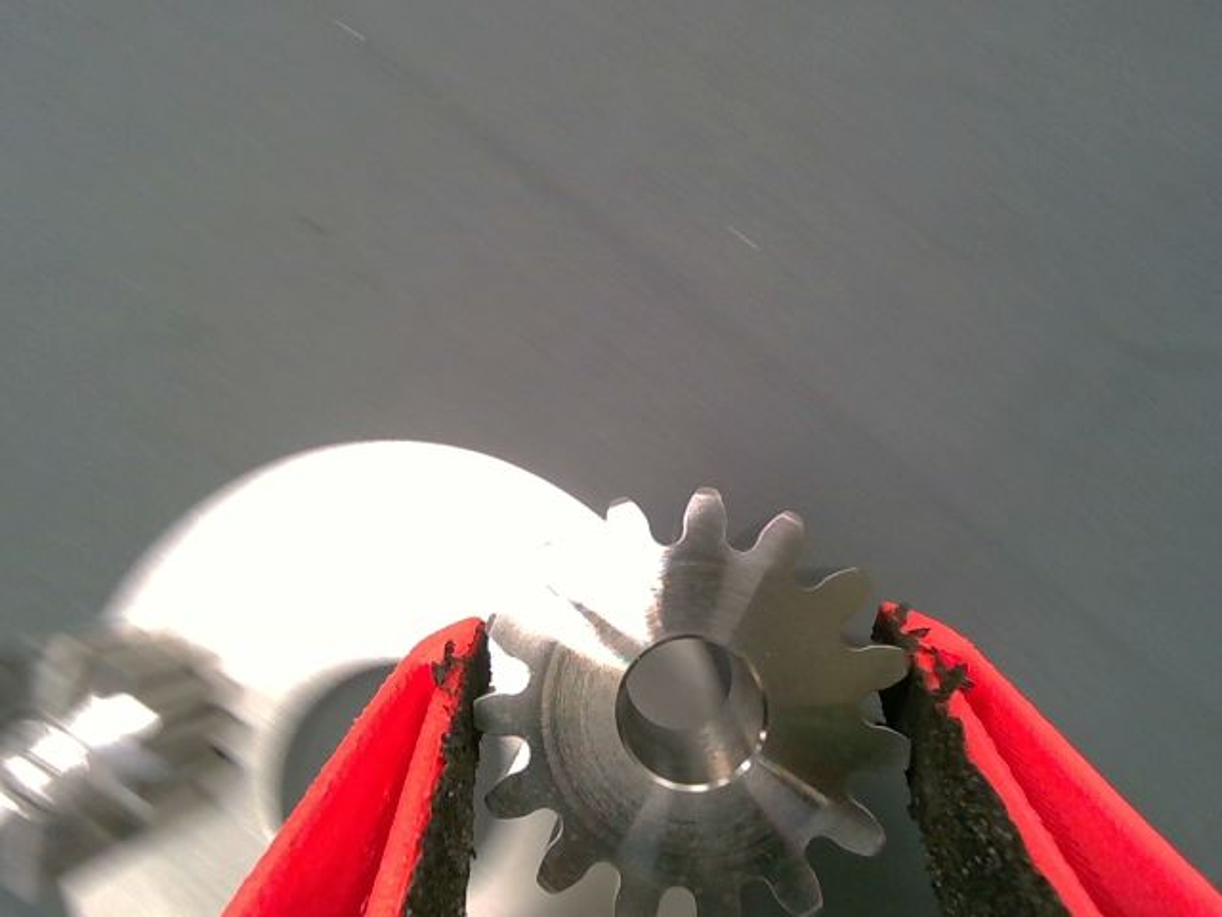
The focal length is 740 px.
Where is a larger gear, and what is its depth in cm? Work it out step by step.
Position in the image: (711, 803)
Edges: (480, 703), (860, 703)
Span in the image = 860 − 480 = 380 px
Real span ≈ 4.1 cm
Depth = focal length × real span / span in the image = 740 × 4.1 / 380 = 8.0 cm
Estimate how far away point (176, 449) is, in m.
0.165
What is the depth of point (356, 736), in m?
0.070
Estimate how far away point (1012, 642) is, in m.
0.156
